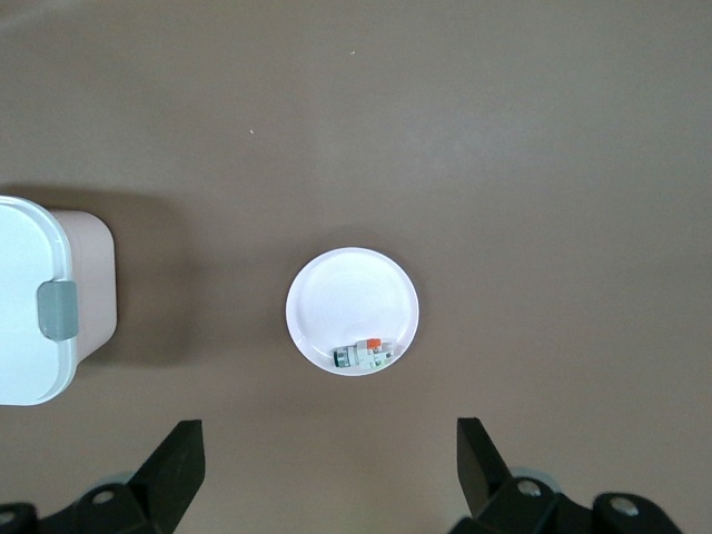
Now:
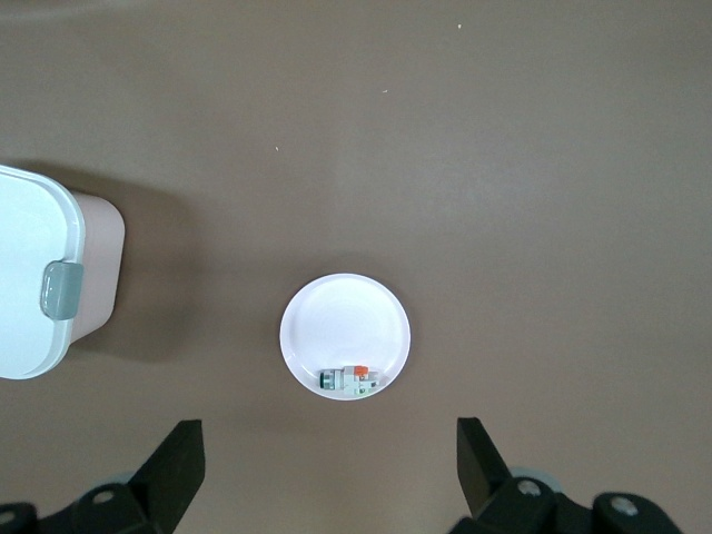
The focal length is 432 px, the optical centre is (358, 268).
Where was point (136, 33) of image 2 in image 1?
[85, 34]
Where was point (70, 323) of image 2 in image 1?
[74, 341]
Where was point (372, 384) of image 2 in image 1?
[386, 355]
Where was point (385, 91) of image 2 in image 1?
[353, 53]
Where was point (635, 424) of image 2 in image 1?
[658, 354]
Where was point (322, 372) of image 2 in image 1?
[335, 350]
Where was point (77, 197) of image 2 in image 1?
[57, 214]
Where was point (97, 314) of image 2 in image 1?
[101, 328]
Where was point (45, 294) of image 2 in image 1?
[42, 316]
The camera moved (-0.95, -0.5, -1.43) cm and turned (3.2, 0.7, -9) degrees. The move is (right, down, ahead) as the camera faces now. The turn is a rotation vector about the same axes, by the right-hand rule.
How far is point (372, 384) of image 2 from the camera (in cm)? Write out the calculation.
Same point in image 1: (386, 355)
Lens distortion: small
With the camera's turn undone = (386, 355) rotated by (-3.2, -0.7, 9) degrees = (365, 383)
Disparity in x = 365 - 372 = -7 px, too small to triangulate
Estimated depth ≈ 61.2 cm
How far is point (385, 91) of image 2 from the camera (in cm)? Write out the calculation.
Same point in image 1: (353, 53)
Lens distortion: small
With the camera's turn undone = (353, 53) rotated by (-3.2, -0.7, 9) degrees = (379, 84)
Disparity in y = 84 - 91 = -7 px, too small to triangulate
Estimated depth ≈ 58.6 cm
